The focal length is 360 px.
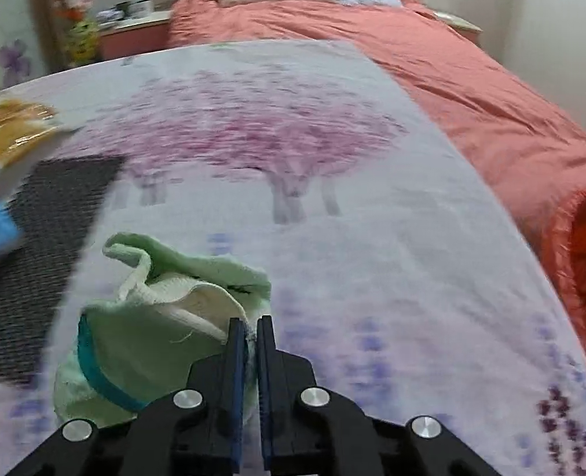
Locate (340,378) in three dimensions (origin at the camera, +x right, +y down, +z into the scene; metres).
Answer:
(0.019, 0.054, 0.130)

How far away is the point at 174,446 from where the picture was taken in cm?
6.0

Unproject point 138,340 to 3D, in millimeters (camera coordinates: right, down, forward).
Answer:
(-49, 33, 103)

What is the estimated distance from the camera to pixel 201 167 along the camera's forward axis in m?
0.212

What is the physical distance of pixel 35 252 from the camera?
0.159 meters

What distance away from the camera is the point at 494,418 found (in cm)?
11.7

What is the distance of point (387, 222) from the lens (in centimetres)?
18.8

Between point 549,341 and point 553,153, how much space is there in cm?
90.8

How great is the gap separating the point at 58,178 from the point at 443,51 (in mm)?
1510

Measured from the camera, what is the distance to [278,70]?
0.323m

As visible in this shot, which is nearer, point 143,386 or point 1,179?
point 143,386

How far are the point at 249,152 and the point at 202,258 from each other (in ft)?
0.377

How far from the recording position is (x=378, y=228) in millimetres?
185

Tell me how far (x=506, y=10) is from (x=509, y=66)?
0.497m

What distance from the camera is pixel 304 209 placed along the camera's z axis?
19.1 centimetres

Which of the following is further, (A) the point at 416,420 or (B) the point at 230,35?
(B) the point at 230,35

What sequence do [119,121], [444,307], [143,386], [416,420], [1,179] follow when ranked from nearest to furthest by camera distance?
[416,420]
[143,386]
[444,307]
[1,179]
[119,121]

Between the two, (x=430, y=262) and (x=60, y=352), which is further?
(x=430, y=262)

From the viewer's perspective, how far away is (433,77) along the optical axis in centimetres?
103.0

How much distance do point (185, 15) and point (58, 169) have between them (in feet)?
5.152

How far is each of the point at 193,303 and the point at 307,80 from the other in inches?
10.36

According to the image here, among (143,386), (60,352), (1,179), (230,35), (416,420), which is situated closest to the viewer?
(416,420)

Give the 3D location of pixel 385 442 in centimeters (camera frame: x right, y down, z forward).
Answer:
(2.2, 4.5, 6.8)
